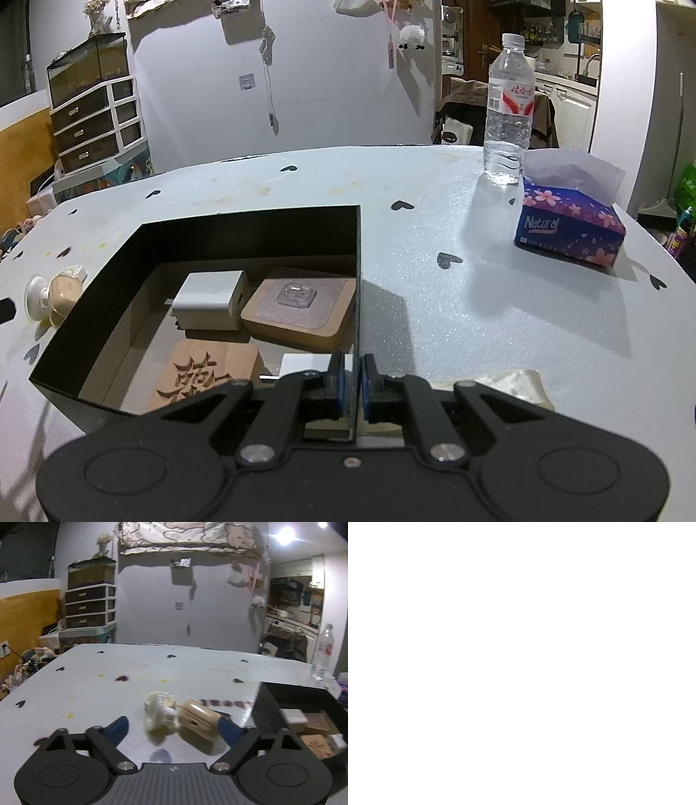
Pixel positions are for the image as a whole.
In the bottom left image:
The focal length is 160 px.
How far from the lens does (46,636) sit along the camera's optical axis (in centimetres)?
86.0

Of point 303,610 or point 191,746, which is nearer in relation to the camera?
point 191,746

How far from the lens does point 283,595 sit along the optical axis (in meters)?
2.430

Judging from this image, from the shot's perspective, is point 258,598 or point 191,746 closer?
point 191,746

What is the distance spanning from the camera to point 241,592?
96.6cm

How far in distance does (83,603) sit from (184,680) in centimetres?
91.1

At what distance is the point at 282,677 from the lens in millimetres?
434

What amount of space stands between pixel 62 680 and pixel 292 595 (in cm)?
355.9

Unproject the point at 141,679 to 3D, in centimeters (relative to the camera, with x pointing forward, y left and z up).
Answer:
(37.4, 7.4, 0.3)

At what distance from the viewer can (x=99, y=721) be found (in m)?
0.242

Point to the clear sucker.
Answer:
(157, 714)

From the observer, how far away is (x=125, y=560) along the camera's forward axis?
892 mm

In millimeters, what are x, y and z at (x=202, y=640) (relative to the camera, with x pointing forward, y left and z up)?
(1163, -212, 298)

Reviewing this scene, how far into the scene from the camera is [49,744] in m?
0.067

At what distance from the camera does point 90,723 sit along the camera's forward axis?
235 millimetres

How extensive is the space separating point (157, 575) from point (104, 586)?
0.375 meters

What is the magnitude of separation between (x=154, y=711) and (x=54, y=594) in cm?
138.7

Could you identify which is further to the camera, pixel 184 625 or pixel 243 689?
pixel 184 625
